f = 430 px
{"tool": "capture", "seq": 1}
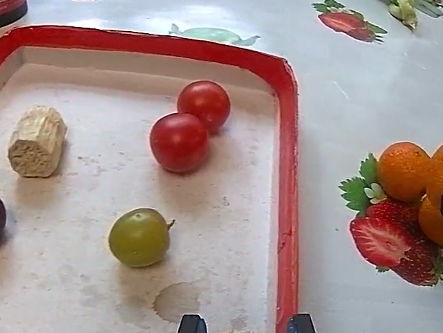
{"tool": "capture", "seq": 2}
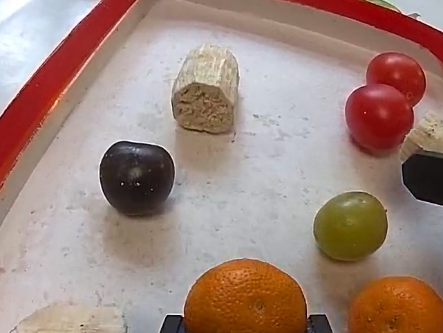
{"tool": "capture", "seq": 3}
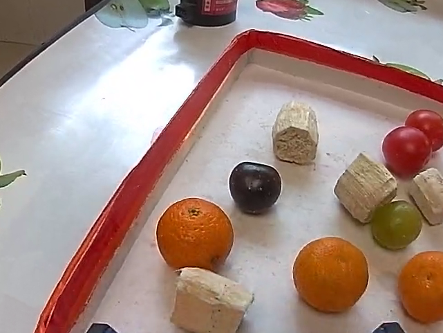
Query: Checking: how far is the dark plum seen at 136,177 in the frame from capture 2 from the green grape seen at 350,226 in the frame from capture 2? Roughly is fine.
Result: Around 8 cm.
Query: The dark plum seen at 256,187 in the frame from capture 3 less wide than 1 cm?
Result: no
